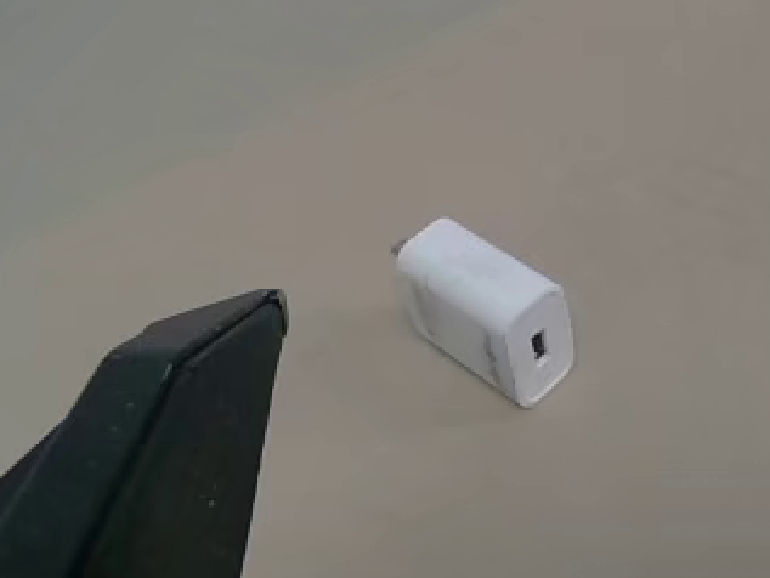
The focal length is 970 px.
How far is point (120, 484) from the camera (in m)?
0.063
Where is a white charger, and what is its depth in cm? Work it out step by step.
Position in the image: (482, 304)
Edge pixels: (398, 246), (569, 367)
Span in pixels = sqrt((569 - 398)**2 + (367 - 246)**2) = 209 px
Actual span ~ 5.5 cm
Distance from the camera = focal length * actual span / span in pixels = 970 * 5.5 / 209 = 25.5 cm
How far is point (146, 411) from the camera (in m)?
0.069
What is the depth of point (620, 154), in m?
0.322
